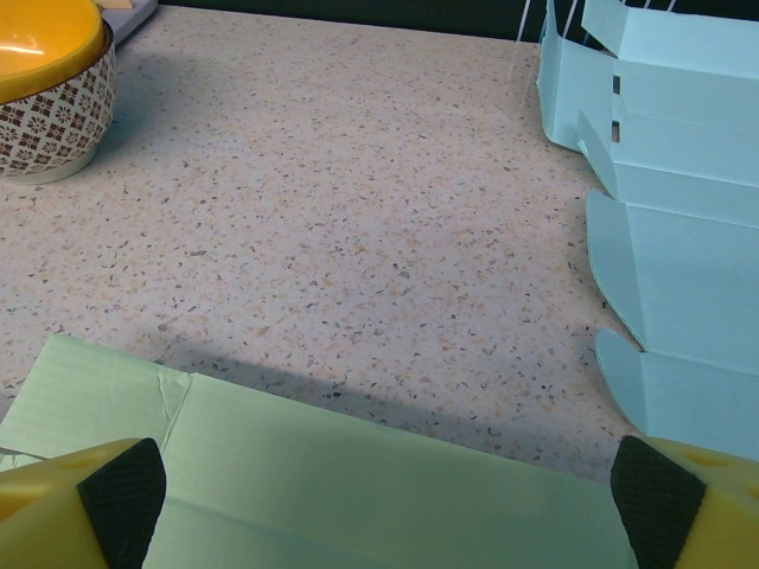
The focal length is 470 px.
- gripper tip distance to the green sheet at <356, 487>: 5.9 centimetres
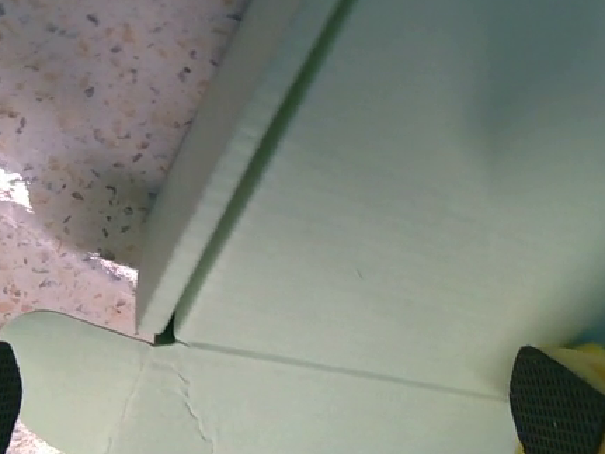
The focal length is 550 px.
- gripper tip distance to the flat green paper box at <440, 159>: 5.8 centimetres
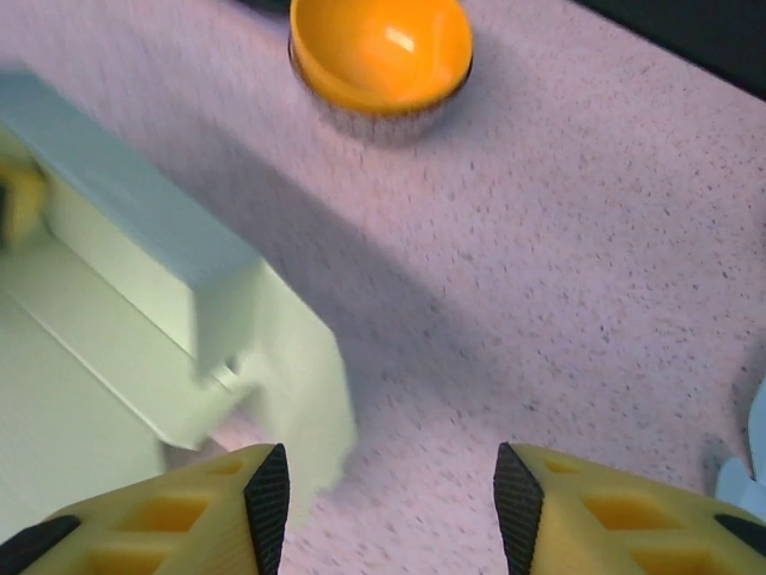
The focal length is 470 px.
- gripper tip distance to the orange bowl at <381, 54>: 28.8 centimetres
